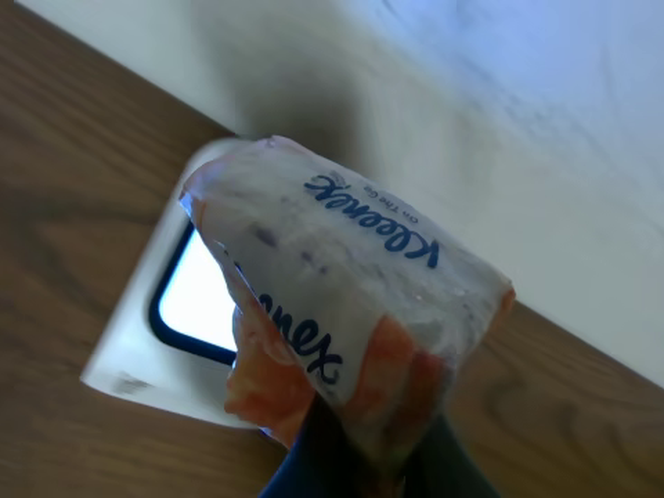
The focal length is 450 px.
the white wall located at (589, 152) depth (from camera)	21 cm
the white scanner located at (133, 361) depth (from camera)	18 cm
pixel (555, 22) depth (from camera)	16 cm
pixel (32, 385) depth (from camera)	21 cm
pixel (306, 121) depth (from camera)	26 cm
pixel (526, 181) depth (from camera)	25 cm
